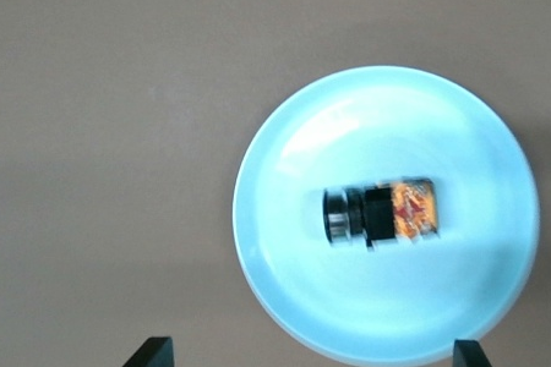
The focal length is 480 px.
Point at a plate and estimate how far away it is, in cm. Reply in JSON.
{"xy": [389, 303], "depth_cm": 31.1}
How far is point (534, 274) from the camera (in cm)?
30.3
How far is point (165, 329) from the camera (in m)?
0.335
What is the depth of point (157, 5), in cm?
31.1
